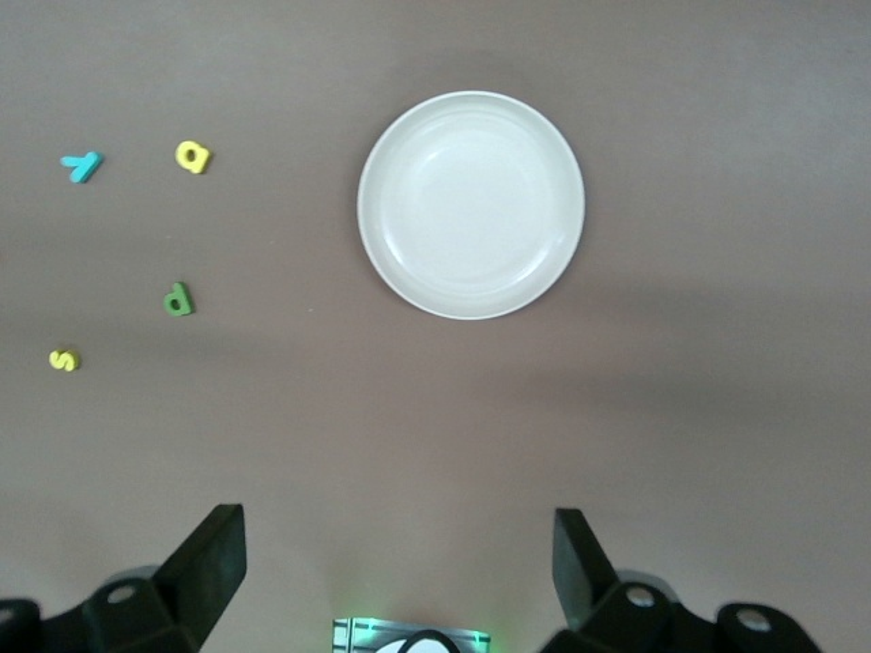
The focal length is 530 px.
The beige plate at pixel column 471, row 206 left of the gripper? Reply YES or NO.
NO
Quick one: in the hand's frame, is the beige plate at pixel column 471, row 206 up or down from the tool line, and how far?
The gripper should go 13.4 centimetres up.
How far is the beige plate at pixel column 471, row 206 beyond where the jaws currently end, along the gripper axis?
33.4 centimetres more.
